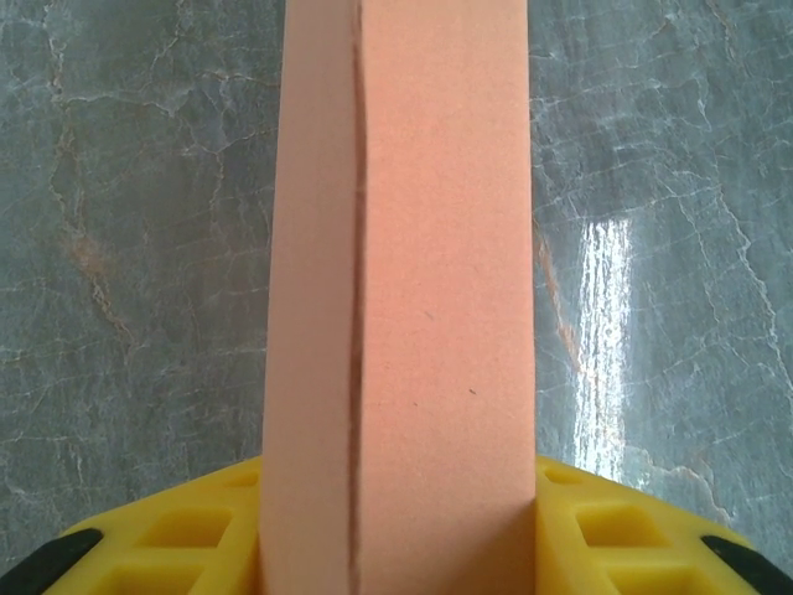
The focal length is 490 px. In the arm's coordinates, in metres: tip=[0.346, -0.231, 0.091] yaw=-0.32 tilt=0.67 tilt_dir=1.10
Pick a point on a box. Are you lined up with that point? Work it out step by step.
Box: pixel (397, 285)
Where the gripper would land if it went straight down: (396, 479)
Gap right in the image ≈ -0.003 m
Gap up in the image ≈ 0.029 m
Image right, in the arm's axes = (cos(yaw), sin(yaw)) = (cos(-0.32), sin(-0.32)) = (0.949, -0.315)
Image up, in the arm's axes = (-sin(yaw), cos(yaw)) = (0.315, 0.949)
Move = gap right * image right + gap up * image up = -0.003 * (0.949, -0.315) + 0.029 * (0.315, 0.949) = (0.006, 0.028) m
Target = tip + move = (0.346, -0.231) + (0.006, 0.028) = (0.352, -0.203) m
Distance to move = sqrt(0.006^2 + 0.028^2) = 0.029 m
Lined up (within 0.02 m)? 0.029 >= 0.02, so no
